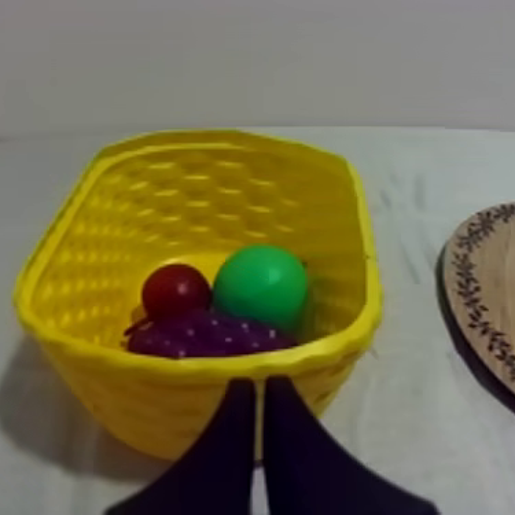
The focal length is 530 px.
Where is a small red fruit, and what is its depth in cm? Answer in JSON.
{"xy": [177, 290], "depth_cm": 33.3}
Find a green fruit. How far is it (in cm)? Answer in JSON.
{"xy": [261, 279], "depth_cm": 32.8}
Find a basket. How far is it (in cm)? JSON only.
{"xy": [187, 194], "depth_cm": 39.5}
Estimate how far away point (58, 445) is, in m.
0.288
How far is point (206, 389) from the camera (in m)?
0.217
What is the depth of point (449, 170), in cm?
55.2
